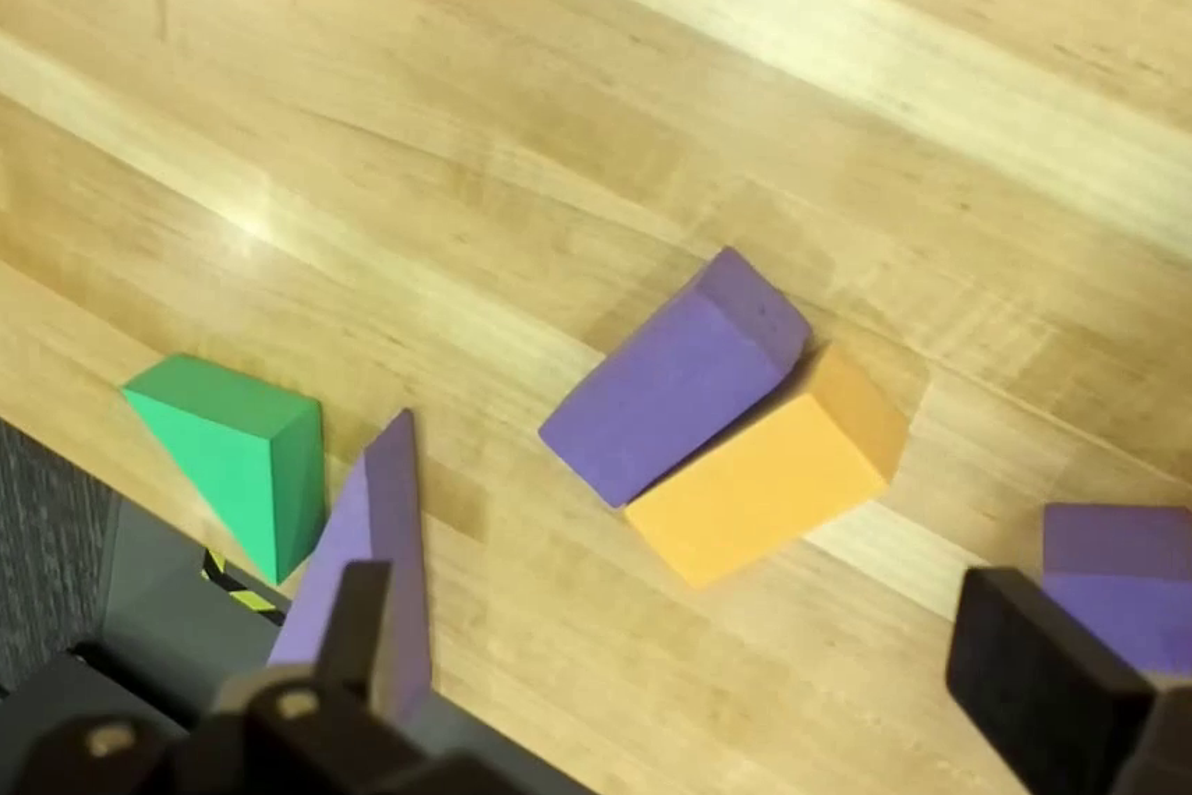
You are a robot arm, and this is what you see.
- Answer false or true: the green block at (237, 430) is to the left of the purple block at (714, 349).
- True
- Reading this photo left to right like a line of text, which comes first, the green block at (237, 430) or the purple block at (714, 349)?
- The green block
